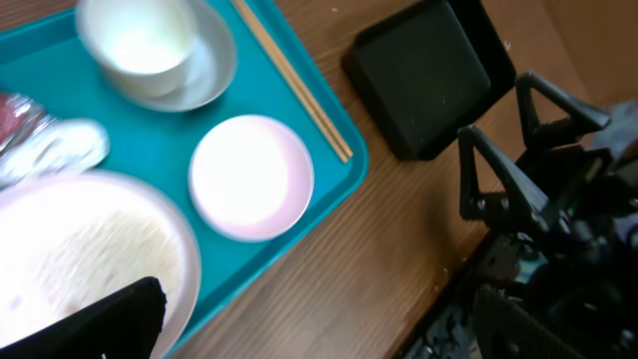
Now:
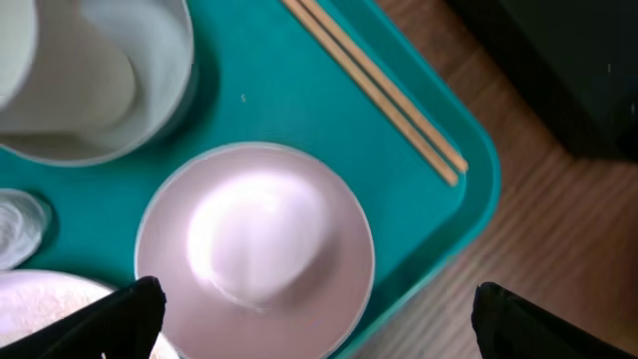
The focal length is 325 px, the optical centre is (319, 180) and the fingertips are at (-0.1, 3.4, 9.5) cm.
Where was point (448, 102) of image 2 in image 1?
[345, 120]
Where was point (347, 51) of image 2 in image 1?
[298, 86]
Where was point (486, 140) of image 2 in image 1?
[362, 143]
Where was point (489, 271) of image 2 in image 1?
[359, 214]
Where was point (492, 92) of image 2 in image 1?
[364, 121]
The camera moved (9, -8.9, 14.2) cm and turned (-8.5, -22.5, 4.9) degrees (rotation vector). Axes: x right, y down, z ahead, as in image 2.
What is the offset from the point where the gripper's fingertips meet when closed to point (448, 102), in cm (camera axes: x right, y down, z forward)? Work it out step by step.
Match in image 1: (345, 120)
Lens distortion: small
Corrected for the turn = (345, 120) rotated by (8.5, 22.5, -4.9) degrees = (481, 49)
Parallax in y = 49 - 102 = -53 px
Pixels from centre = 49 - 180 = -131 px
Depth = (focal length · move down - pixels from centre · move ahead) / parallax = (325 · (-8.9) - (-131) · 14.2) / (-53) = (-2892.5 - (-1860.2)) / (-53) = -1032.3 / (-53) = 19.5 cm
Right of the camera = (x - centre x) · depth / focal length = (448 - 319) · 19.5 / 325 = 7.7 cm
Down from the camera = (y - centre y) · depth / focal length = (102 - 180) · 19.5 / 325 = -4.7 cm
From the fingertips = (right, down, depth) - fingertips = (7.7, -4.7, 19.5) - (-0.1, 3.4, 9.5) = (7.8, -8.1, 10.0) cm
Would closing now pinch that exact spot? no
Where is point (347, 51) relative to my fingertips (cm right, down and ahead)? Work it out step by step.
Match in image 1: (298, 86)
Lens distortion: small
Corrected for the turn = (298, 86) rotated by (8.5, 22.5, -4.9) degrees = (421, 21)
Parallax in x = 421 - 347 = 74 px
Pixels from centre = 421 - 319 = 102 px
Depth = (focal length · move right - pixels from centre · move ahead) / parallax = (325 · 9 - 102 · 14.2) / 74 = (2925 - 1448.4) / 74 = 1476.6 / 74 = 20.0 cm
Right of the camera = (x - centre x) · depth / focal length = (347 - 319) · 20.0 / 325 = 1.7 cm
Down from the camera = (y - centre y) · depth / focal length = (51 - 180) · 20.0 / 325 = -7.9 cm
From the fingertips = (right, down, depth) - fingertips = (1.7, -7.9, 20.0) - (-0.1, 3.4, 9.5) = (1.8, -11.3, 10.5) cm
Would closing now pinch that exact spot? no
